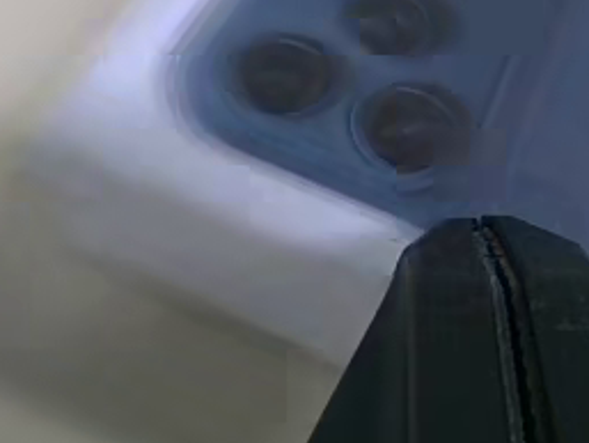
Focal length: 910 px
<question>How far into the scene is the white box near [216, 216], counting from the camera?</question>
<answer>113 mm.</answer>
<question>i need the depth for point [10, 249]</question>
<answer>124 mm.</answer>
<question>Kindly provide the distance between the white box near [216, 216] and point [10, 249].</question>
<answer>30 mm.</answer>
